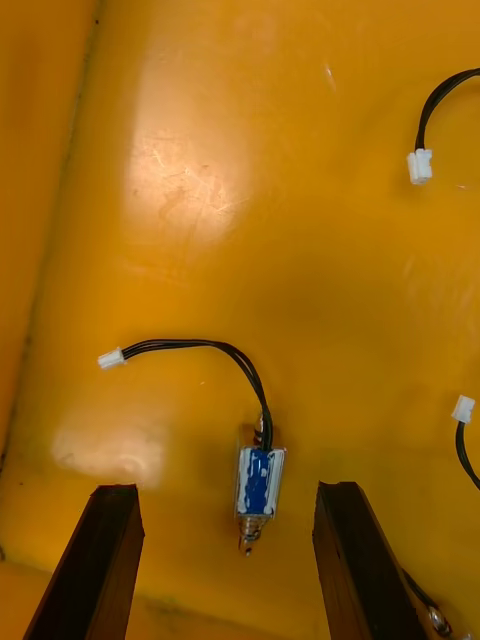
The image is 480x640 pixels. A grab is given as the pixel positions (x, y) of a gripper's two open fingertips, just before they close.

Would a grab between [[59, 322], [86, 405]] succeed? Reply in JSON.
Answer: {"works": false, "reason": "misses"}

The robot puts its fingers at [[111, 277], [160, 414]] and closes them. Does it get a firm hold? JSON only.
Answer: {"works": true}

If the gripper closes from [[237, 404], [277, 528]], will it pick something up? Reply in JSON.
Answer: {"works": false, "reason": "slips"}

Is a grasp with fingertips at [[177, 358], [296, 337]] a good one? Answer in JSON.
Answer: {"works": false, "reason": "slips"}

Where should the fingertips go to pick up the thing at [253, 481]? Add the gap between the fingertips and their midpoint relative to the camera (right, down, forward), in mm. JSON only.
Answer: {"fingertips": [[200, 459], [314, 440]], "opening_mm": 42, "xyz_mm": [10, 50, 142]}

